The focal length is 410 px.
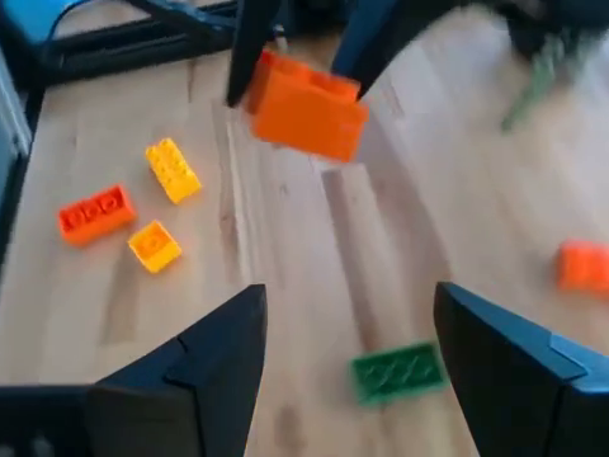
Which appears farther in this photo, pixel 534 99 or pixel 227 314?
pixel 534 99

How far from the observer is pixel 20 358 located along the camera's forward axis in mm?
347

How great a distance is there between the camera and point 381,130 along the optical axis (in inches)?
16.56

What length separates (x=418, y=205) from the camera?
0.373 metres

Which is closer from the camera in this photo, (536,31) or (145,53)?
(536,31)

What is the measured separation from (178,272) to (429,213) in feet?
0.756

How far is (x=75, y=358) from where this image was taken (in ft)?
1.118

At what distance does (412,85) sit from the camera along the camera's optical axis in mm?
447

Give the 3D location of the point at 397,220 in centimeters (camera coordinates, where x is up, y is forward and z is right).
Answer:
(0.7, 36.8, 8.4)

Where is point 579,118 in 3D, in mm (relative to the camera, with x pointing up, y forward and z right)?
(109, 399, 273)

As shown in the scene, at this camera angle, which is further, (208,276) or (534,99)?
(534,99)

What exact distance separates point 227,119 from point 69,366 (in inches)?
11.06

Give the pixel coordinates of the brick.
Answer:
(308, 108)

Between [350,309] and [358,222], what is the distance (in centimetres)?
8.1

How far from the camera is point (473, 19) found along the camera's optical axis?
19.26 inches

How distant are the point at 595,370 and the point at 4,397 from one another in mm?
75

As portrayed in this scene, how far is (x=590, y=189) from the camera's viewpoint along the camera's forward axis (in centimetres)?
35.9

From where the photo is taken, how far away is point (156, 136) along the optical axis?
1.498ft
